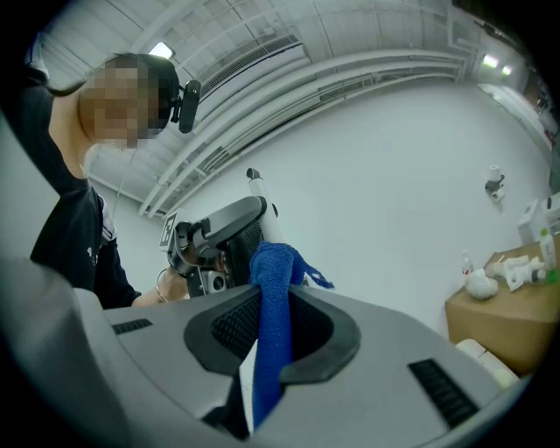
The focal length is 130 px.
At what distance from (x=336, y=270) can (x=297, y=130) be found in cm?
141.7

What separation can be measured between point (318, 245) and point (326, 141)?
3.097 ft

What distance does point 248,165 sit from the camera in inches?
56.46

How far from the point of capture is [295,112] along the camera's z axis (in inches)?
48.21

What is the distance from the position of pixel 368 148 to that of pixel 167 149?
2322 mm

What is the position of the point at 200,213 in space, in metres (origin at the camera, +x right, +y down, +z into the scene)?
(-0.999, -0.087, 1.559)

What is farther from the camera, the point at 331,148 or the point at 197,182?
the point at 197,182

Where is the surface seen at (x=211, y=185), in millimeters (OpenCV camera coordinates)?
(-919, -478, 1669)

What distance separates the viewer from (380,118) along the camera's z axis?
891mm

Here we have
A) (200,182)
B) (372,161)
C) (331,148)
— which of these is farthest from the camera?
(200,182)

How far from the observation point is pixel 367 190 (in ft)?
2.56

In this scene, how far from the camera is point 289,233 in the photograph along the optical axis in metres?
0.93

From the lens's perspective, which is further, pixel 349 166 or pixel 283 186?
pixel 283 186

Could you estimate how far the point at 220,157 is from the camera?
1.49 meters

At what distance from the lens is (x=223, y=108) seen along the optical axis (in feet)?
3.33

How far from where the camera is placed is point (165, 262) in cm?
171.4

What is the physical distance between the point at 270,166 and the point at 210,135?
0.74 metres
